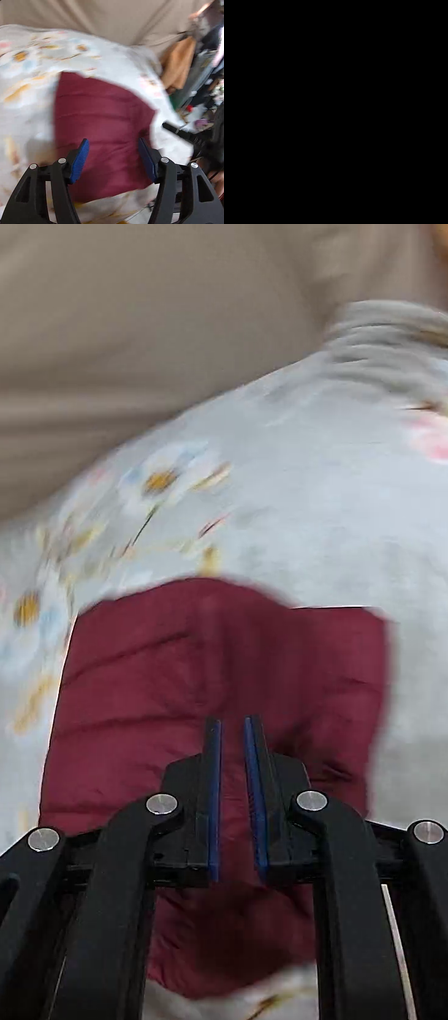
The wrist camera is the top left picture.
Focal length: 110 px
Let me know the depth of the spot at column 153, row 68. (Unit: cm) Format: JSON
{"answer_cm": 75.7}
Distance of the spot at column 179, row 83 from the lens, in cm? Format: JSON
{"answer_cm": 76.0}
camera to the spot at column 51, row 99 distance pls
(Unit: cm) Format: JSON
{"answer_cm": 28.5}
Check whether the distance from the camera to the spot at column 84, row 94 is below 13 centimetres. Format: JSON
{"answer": false}
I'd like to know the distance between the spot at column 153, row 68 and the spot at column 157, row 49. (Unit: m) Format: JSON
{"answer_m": 0.169}
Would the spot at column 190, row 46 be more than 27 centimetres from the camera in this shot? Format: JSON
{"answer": true}
